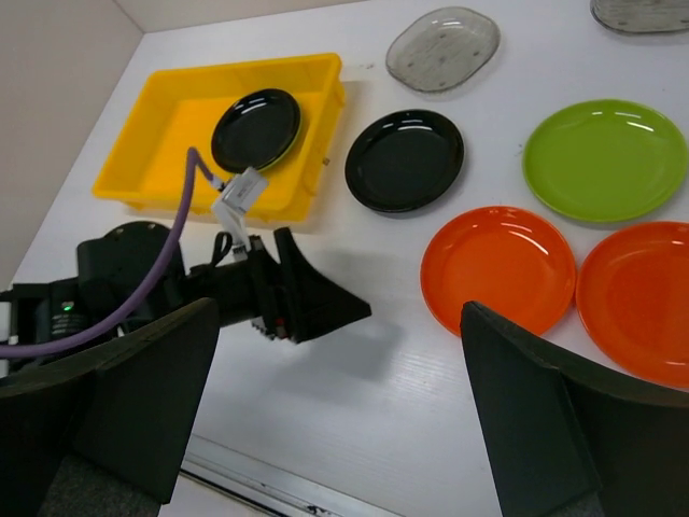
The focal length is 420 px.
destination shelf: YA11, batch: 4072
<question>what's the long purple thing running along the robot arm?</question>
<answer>a cable</answer>
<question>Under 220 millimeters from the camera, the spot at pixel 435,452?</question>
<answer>Nope</answer>
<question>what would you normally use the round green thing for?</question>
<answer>it's normally used for serving or eating food.</answer>
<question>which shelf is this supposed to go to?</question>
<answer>it's supposed to go to shelf YA11.</answer>
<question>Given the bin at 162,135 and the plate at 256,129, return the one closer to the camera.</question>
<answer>The plate</answer>
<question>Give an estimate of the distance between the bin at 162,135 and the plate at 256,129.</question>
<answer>Roughly 216 millimeters</answer>
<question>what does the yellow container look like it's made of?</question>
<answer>plastic</answer>
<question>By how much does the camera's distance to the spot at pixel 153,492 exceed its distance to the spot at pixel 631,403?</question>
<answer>Roughly 43 millimeters</answer>
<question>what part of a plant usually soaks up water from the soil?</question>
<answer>the roots usually soak up water from the soil.</answer>
